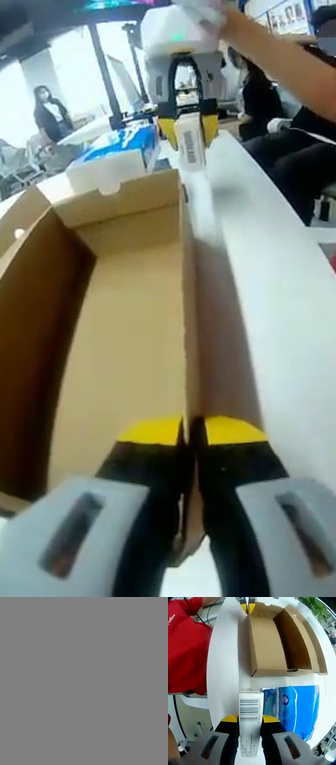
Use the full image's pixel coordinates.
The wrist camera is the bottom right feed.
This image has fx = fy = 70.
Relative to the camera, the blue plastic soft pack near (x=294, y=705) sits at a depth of 4 inches.
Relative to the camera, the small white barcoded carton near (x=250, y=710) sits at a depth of 3 inches.
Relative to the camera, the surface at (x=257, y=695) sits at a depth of 3 inches.
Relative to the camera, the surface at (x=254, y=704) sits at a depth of 3 inches.
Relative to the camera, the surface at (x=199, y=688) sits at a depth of 11 inches.
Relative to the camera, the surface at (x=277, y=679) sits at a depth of 9 inches.
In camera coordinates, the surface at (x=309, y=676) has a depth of 10 inches.
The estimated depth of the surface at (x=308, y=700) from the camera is 4 inches.
